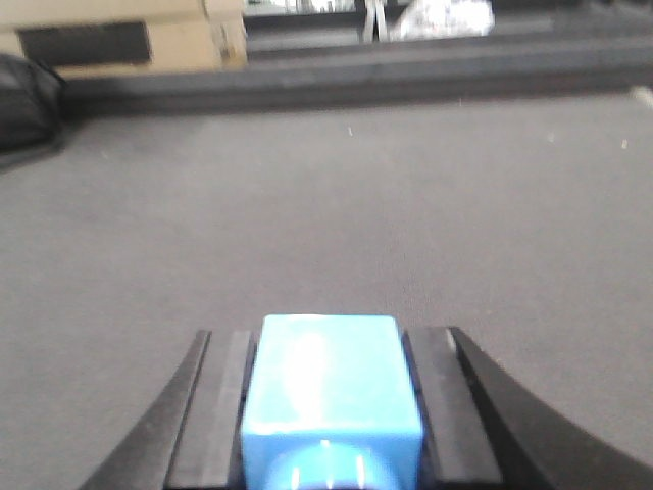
Input: From where the camera sits, does the point at x=230, y=25 lie nearer than the point at x=582, y=103? Return a boolean.
Output: false
Input: Is the point at x=634, y=132 farther from the camera than the point at x=551, y=326, or is it the other way around?
Output: the point at x=634, y=132
Input: What distance separates the point at x=553, y=282 from the camera? Roughly is fine. Spell it out.
Output: four hundred eighty-seven millimetres
Input: Any idea how far the point at x=466, y=299 is from the point at x=553, y=282? Roughly is fine. Spell it out.
Output: eighty-seven millimetres
